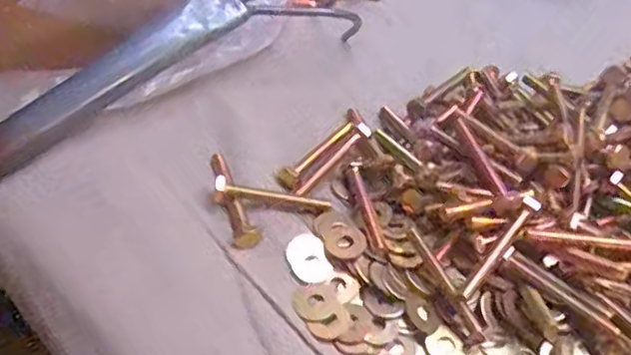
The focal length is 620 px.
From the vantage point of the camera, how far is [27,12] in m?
0.359

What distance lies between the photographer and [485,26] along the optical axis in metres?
0.516

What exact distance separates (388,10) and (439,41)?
0.156 ft

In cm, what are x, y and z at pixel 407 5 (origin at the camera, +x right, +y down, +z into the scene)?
(7.5, -13.9, 50.2)

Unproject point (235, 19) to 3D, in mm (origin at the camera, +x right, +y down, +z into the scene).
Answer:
(-49, -96, 378)

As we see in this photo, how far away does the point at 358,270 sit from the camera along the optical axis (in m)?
0.321

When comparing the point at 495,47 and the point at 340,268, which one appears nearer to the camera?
the point at 340,268

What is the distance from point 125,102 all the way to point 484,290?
0.733 ft

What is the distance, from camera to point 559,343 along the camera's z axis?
0.981ft

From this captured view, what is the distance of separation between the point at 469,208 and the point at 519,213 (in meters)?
0.026

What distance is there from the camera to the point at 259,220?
1.106 feet

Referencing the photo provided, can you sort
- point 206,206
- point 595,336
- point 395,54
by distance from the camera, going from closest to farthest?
point 595,336 < point 206,206 < point 395,54

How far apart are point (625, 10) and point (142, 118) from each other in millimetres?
424

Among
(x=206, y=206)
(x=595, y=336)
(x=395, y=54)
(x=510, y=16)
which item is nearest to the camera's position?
(x=595, y=336)

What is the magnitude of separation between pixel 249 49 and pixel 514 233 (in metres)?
0.209

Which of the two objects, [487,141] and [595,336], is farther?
[487,141]

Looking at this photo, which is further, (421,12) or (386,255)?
(421,12)

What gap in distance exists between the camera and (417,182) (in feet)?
1.115

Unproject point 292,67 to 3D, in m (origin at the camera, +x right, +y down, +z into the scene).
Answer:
(-0.016, -0.076, 0.429)

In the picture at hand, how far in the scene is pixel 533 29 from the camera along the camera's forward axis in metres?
0.521

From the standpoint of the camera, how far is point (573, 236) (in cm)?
31.0

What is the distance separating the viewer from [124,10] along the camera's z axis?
370 mm

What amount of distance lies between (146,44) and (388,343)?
211 mm
